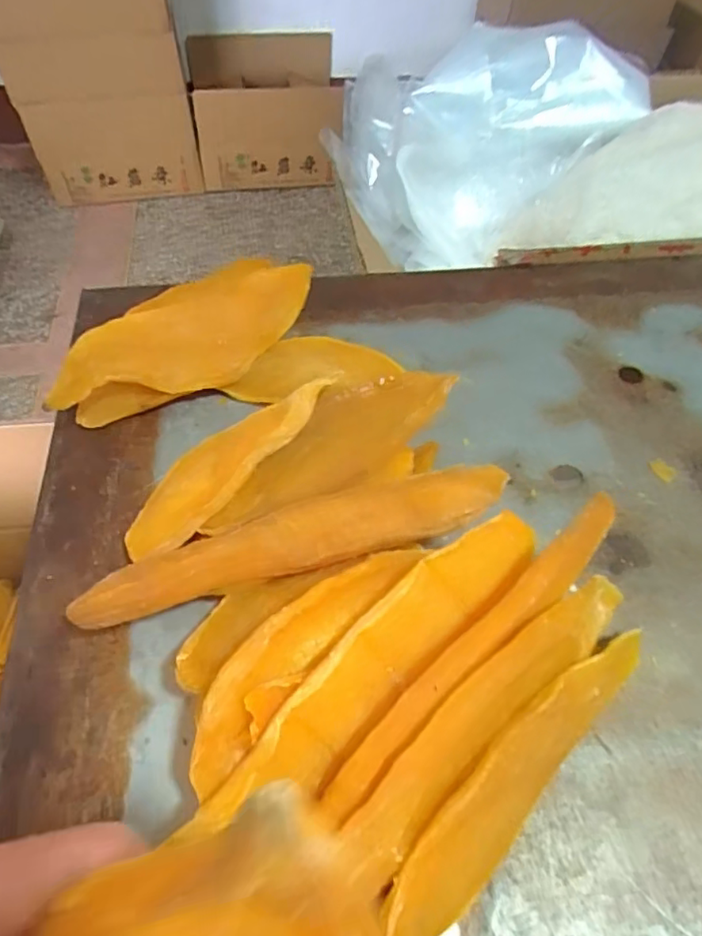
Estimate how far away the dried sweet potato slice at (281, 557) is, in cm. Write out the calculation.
Edge pixels: (70, 604), (506, 482)
Real span ≈ 19.2 cm
Apparent span = sqrt((506 - 70)^2 + (604 - 482)^2) = 453 px
Focal length ≈ 590 px
Depth = focal length * real span / apparent span = 590 * 19.2 / 453 = 25.0 cm
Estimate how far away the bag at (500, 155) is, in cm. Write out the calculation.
Edge pixels: (367, 227), (582, 26)
Real span ≈ 27.0 cm
Apparent span = sqrt((582 - 367)^2 + (227 - 26)^2) = 294 px
Depth = focal length * real span / apparent span = 590 * 27.0 / 294 = 54.2 cm
